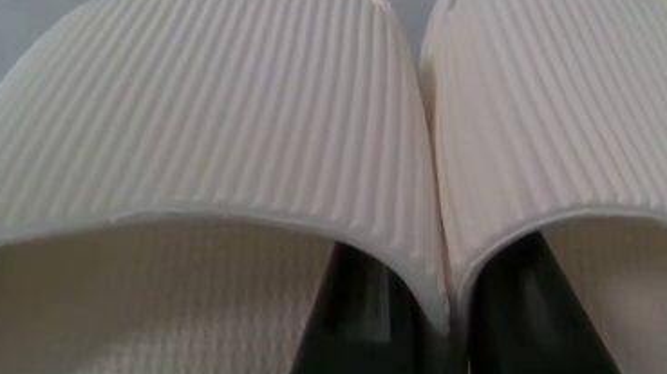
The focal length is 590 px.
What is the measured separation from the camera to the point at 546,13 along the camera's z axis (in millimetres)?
130

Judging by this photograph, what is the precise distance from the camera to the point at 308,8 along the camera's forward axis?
0.13 metres

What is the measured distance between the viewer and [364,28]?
0.13 meters

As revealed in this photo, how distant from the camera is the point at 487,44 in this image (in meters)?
0.12

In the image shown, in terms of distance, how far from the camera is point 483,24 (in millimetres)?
132
